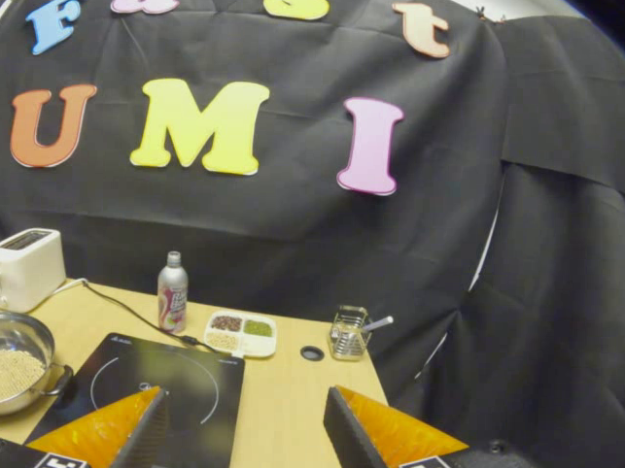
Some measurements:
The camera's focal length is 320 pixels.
Point to the induction cooktop. Don't guess: give "absent" if it isn't shown.
x=181, y=417

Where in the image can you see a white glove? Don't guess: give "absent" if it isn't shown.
absent

